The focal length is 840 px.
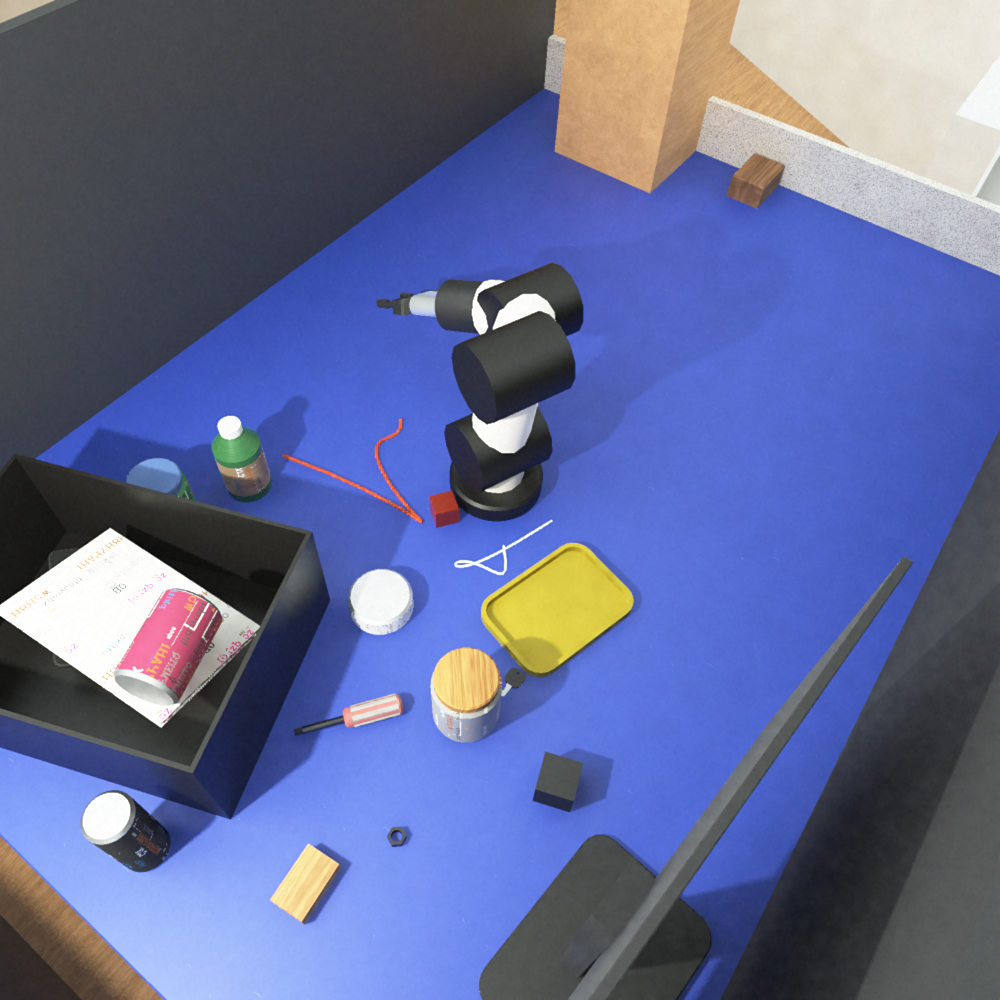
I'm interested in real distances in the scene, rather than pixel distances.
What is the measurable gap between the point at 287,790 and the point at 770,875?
1.860ft

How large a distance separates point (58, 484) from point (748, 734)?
932 mm

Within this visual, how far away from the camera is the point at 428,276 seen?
1.534 m

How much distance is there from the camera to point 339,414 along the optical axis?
52.55 inches

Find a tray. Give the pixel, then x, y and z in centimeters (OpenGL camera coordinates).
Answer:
[556,609], at (7.7, -14.9, -114.3)

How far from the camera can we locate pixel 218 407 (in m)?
1.334

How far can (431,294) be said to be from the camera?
126.8 centimetres

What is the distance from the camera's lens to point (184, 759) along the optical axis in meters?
1.007

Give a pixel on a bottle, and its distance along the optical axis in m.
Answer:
(241, 461), 1.156 m

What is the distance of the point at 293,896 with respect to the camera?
90.8cm

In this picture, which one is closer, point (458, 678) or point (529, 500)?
point (458, 678)

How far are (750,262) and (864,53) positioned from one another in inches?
76.51

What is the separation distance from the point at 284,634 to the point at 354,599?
0.129 meters

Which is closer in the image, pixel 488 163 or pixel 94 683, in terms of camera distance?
pixel 94 683

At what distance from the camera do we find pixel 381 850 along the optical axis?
3.144 ft

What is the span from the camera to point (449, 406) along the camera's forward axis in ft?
4.439

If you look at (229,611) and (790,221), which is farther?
(790,221)

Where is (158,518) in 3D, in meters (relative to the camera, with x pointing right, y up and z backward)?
(-0.437, -0.024, -1.076)

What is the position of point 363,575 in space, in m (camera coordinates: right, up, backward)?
(-0.183, -0.101, -1.126)
